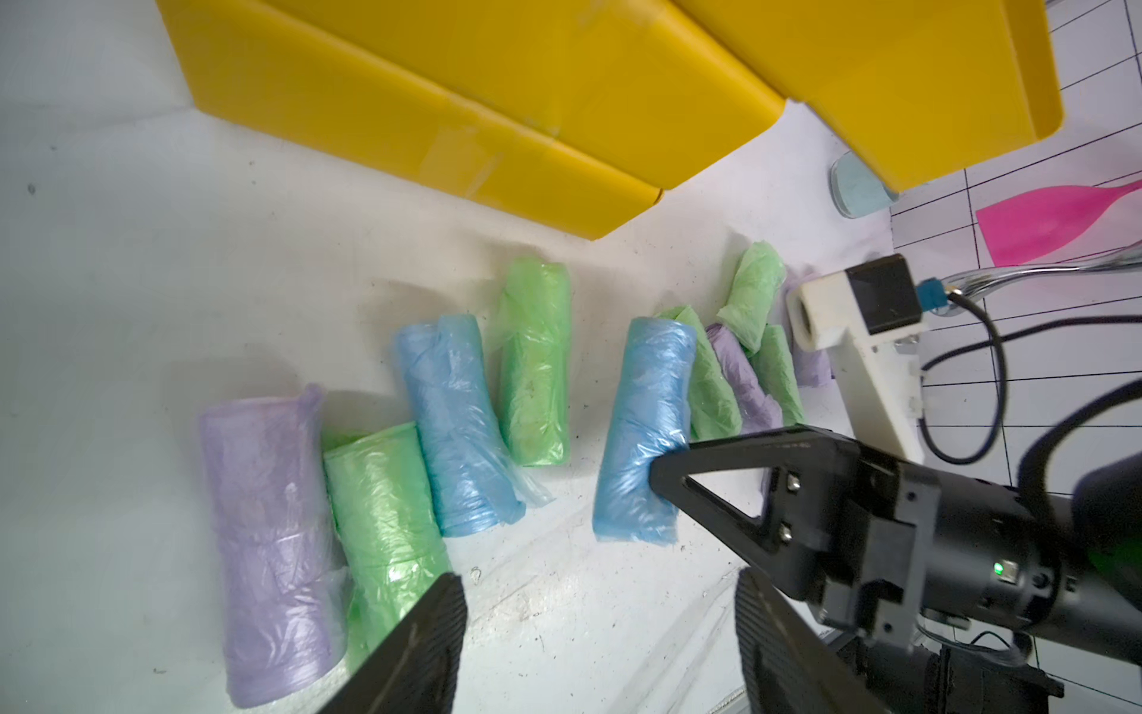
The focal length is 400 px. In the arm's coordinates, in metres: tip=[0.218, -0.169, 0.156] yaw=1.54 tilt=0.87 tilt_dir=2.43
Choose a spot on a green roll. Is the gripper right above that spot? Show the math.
Green roll: at (383, 513)
Where the gripper would land: (440, 510)
Error right in the picture ≈ -0.025 m
Error up in the picture ≈ 0.002 m
Picture right, in the arm's axes = (cos(yaw), sin(yaw)) = (cos(1.54), sin(1.54)) = (0.031, 1.000)
Picture up, in the arm's axes = (-sin(yaw), cos(yaw)) = (-1.000, 0.031)
Move = error right * picture right + error up * picture up = -0.025 * (0.031, 1.000) + 0.002 * (-1.000, 0.031) = (-0.003, -0.025) m
New position = tip + move = (0.218, -0.169) + (-0.003, -0.025) = (0.215, -0.194) m
Distance to move = sqrt((-0.003)^2 + (-0.025)^2) = 0.025 m
Lined up (within 0.02 m)? 0.025 >= 0.02, so no
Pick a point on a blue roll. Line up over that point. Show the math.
Blue roll: at (454, 427)
Where the gripper would land: (440, 510)
Error right in the picture ≈ 0.003 m
Error up in the picture ≈ 0.035 m
Picture right, in the arm's axes = (cos(yaw), sin(yaw)) = (cos(1.54), sin(1.54)) = (0.031, 1.000)
Picture up, in the arm's axes = (-sin(yaw), cos(yaw)) = (-1.000, 0.031)
Move = error right * picture right + error up * picture up = 0.003 * (0.031, 1.000) + 0.035 * (-1.000, 0.031) = (-0.035, 0.004) m
New position = tip + move = (0.218, -0.169) + (-0.035, 0.004) = (0.183, -0.165) m
Distance to move = sqrt((-0.035)^2 + 0.004^2) = 0.035 m
Already lined up (within 0.02 m)? 0.035 >= 0.02, so no
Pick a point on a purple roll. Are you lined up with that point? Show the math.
Purple roll: at (266, 532)
Where the gripper would land: (440, 510)
Error right in the picture ≈ -0.063 m
Error up in the picture ≈ -0.001 m
Picture right, in the arm's axes = (cos(yaw), sin(yaw)) = (cos(1.54), sin(1.54)) = (0.031, 1.000)
Picture up, in the arm's axes = (-sin(yaw), cos(yaw)) = (-1.000, 0.031)
Move = error right * picture right + error up * picture up = -0.063 * (0.031, 1.000) + (-0.001) * (-1.000, 0.031) = (-0.001, -0.063) m
New position = tip + move = (0.218, -0.169) + (-0.001, -0.063) = (0.217, -0.232) m
Distance to move = sqrt((-0.001)^2 + (-0.063)^2) = 0.063 m
Lined up (within 0.02 m)? 0.063 >= 0.02, so no
